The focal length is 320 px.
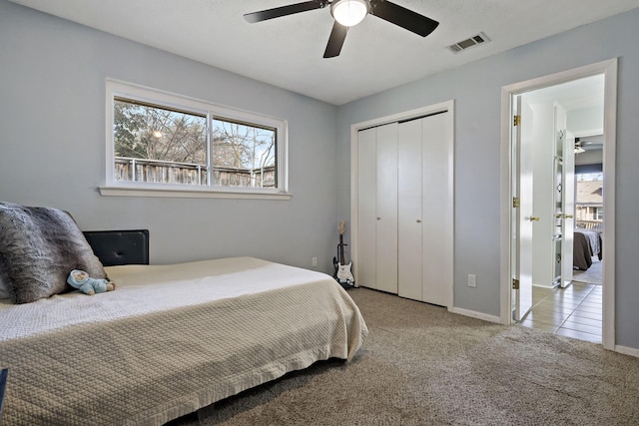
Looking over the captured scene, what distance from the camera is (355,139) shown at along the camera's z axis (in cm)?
405

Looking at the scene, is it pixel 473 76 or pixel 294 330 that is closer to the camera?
pixel 294 330

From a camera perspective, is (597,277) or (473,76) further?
(597,277)

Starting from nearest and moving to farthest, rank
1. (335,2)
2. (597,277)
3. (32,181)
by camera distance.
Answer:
(335,2) → (32,181) → (597,277)

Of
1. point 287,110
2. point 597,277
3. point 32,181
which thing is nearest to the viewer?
point 32,181

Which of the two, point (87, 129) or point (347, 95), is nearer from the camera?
point (87, 129)

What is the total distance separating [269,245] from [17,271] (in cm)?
216

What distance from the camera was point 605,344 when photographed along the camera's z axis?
7.37 feet

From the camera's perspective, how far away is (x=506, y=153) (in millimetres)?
2711

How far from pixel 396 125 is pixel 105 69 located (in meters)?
2.80

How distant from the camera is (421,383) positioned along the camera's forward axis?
5.90 ft

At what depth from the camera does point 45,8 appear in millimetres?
2143

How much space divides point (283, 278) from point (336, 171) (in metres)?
2.39

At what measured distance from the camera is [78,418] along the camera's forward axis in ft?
3.80

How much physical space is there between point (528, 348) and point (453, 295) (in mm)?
850

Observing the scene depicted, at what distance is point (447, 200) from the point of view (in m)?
3.15

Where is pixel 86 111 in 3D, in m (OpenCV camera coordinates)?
(-1.74, -0.76, 2.36)

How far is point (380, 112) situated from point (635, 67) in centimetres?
213

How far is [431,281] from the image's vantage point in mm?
3320

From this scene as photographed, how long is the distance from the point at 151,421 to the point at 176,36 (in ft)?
8.46

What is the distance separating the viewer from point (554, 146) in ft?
13.0

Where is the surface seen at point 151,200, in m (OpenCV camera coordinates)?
(-1.42, -0.11, 2.66)

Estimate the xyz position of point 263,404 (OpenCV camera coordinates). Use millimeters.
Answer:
(-288, 980, 1613)
